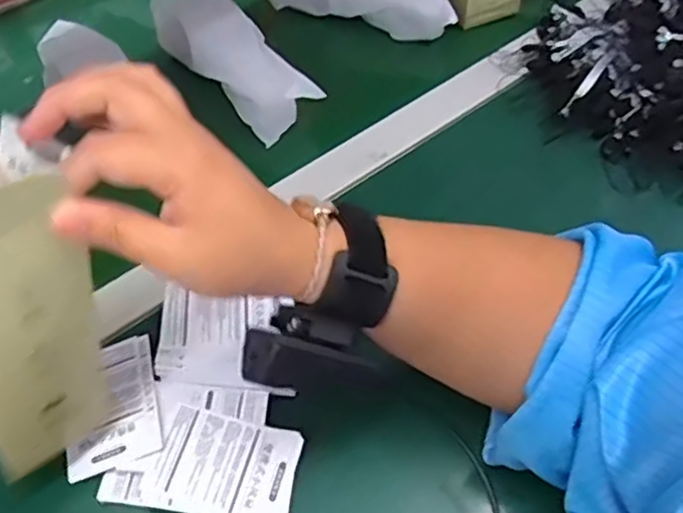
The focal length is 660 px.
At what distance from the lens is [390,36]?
668mm

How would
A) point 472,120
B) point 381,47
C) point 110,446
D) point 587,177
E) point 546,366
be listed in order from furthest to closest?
1. point 381,47
2. point 472,120
3. point 587,177
4. point 110,446
5. point 546,366

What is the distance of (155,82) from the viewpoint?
278 mm

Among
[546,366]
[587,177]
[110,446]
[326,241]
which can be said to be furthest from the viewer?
[587,177]

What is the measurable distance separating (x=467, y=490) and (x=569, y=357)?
0.375 ft

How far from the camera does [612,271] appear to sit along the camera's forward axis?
1.152ft

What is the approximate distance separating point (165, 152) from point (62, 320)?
107mm

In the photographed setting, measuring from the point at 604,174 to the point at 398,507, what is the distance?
1.039ft

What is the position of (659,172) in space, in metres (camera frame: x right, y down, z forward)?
(0.250, -0.067, 0.546)

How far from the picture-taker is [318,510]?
39.6 centimetres

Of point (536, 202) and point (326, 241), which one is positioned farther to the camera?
point (536, 202)

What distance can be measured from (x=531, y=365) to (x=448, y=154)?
0.990ft

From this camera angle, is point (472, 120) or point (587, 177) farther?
point (472, 120)

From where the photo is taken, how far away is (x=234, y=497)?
376 mm

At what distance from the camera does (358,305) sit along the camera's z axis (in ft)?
1.03

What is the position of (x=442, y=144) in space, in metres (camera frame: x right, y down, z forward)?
(0.092, -0.103, 0.616)

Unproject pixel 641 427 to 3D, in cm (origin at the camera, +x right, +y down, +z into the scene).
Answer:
(13.0, 7.5, 30.1)

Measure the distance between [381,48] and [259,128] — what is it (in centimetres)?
18.1

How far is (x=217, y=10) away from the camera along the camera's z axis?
1.968 feet

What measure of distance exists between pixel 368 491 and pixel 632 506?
14.3cm

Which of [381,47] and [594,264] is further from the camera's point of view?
[381,47]

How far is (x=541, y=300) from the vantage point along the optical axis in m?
0.34

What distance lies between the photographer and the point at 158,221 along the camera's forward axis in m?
0.27
